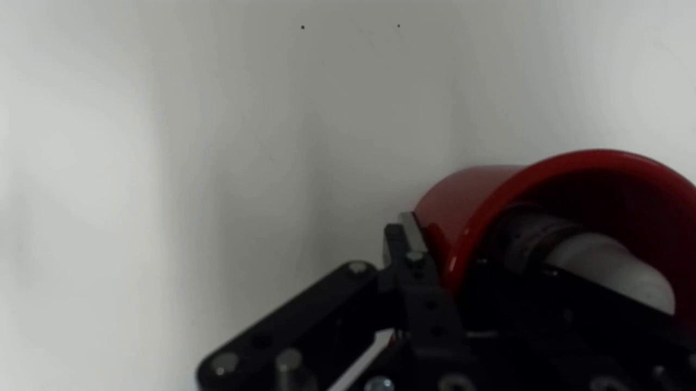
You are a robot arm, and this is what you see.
What is the depth value of the spot at pixel (126,151) (centimetres)?

19.5

For this image, determine the depth of the spot at pixel (251,131). Use centimetres.

20.0

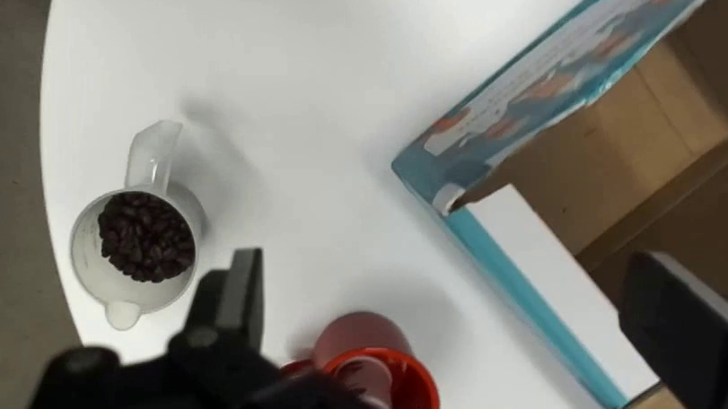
What is the depth value of the mug at (362,333) (centimetres)?

47.8

For this image, determine the depth of the spot at pixel (321,217). Use centimetres.

50.5

